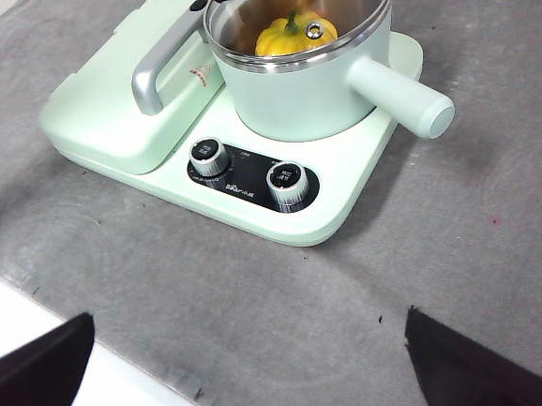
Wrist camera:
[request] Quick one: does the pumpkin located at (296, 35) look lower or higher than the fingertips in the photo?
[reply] higher
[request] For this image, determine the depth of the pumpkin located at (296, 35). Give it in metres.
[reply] 0.389
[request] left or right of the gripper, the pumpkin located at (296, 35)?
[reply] right
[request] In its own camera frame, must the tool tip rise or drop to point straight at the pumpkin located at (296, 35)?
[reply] up
